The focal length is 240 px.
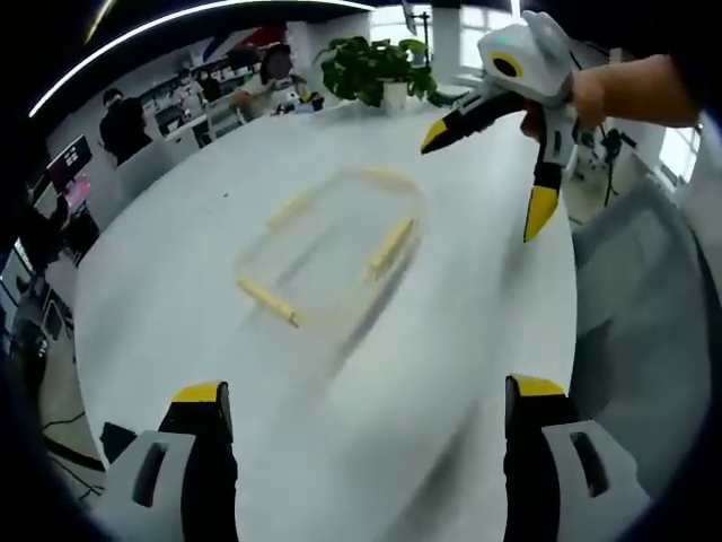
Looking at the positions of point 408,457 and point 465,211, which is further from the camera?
point 465,211

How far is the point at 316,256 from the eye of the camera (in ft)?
0.917

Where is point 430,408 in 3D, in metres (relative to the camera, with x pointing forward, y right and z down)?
(0.167, 0.051, 0.110)

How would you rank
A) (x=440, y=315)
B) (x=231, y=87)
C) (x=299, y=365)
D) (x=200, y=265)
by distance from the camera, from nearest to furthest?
(x=299, y=365)
(x=440, y=315)
(x=200, y=265)
(x=231, y=87)

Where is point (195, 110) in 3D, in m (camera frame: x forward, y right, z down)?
(2.039, -2.332, -2.204)

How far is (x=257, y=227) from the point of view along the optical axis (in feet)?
1.071

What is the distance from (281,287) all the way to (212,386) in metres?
0.179

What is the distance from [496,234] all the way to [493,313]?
0.123 meters

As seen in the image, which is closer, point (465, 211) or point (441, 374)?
point (441, 374)

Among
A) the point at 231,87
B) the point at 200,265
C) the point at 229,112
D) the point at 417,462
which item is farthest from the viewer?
the point at 231,87

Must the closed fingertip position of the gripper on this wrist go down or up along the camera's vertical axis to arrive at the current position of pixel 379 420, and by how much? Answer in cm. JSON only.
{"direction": "down", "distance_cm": 6.8}

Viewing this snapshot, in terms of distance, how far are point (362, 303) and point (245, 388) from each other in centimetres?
14.4

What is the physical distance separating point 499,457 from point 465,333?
4.85 inches

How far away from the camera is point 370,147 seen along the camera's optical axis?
1.556ft

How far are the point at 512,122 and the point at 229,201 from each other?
3.232 ft

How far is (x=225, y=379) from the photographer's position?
0.617 ft

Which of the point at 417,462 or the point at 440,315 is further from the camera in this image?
the point at 440,315

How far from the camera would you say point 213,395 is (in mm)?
75

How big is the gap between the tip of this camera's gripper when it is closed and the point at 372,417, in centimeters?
7.8

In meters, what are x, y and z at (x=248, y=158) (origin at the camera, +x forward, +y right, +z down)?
(0.527, -0.313, -0.300)

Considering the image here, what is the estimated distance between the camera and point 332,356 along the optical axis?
0.203 metres

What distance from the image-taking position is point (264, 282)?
0.854 feet

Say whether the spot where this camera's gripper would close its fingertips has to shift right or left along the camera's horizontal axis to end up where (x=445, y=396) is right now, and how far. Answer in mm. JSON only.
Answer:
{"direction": "right", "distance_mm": 67}

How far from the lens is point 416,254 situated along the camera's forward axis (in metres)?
0.270

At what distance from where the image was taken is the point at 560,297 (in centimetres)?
21.5

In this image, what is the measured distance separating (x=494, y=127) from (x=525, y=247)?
0.592 meters

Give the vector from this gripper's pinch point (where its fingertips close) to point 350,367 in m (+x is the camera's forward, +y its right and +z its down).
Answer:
(0.071, -0.012, 0.032)
